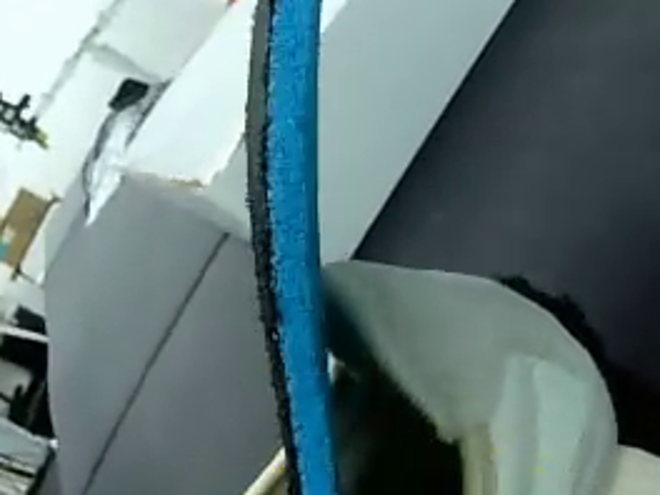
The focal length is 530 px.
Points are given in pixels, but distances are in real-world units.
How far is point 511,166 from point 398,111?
8.6 cm

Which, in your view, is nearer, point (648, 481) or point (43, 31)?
point (648, 481)

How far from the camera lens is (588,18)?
0.277 metres

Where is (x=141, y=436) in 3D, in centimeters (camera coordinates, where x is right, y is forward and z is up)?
(-16.7, 42.2, -16.1)

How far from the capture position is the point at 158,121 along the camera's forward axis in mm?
580

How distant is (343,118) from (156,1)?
457.9 cm

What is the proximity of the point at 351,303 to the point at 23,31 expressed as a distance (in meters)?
4.711

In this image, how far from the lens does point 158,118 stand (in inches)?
22.91

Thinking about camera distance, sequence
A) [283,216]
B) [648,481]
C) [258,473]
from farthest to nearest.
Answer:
[258,473]
[648,481]
[283,216]

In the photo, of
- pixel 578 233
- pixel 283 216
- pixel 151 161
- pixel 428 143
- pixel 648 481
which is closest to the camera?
pixel 283 216

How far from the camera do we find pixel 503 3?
0.342m

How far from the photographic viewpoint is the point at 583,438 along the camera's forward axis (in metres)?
0.104

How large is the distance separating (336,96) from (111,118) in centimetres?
119.2

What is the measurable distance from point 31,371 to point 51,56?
263.7cm

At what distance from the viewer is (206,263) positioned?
49.4 cm

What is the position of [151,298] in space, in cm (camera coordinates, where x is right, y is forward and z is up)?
(-20.0, 56.9, -5.3)

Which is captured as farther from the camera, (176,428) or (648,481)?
(176,428)

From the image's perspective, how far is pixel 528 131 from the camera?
0.870 ft

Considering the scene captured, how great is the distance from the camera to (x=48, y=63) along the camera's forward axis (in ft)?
12.329

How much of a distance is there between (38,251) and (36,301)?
451 mm

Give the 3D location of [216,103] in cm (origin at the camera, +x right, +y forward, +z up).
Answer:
(-7.8, 35.5, 10.2)

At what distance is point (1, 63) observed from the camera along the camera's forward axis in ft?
11.733

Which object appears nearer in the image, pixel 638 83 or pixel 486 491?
pixel 486 491
